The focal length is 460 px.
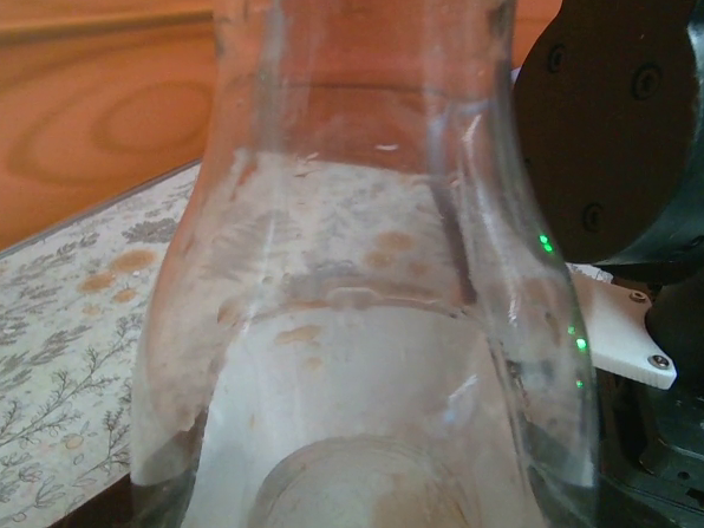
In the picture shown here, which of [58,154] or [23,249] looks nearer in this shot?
[23,249]

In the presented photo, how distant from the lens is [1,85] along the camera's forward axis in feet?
1.487

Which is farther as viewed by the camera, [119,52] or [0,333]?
[119,52]

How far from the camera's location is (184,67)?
653mm

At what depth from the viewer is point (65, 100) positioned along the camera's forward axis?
0.513m

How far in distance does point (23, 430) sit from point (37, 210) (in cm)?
32.9

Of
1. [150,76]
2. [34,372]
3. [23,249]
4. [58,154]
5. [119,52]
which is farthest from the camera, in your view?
[150,76]

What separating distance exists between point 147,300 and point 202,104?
0.425 metres

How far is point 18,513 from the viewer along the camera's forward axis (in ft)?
0.749

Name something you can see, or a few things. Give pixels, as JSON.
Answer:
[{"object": "clear bottle", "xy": [363, 273]}]

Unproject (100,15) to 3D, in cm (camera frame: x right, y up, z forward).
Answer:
(-29.1, 28.8, 52.6)

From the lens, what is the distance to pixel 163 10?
0.599 m

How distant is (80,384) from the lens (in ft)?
0.986

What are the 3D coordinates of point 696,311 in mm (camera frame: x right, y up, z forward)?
(111, -15, 147)

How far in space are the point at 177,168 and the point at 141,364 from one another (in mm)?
405

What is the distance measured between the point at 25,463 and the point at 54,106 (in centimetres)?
40.8

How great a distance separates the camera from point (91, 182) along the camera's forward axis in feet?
1.852

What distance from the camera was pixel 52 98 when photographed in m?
0.499
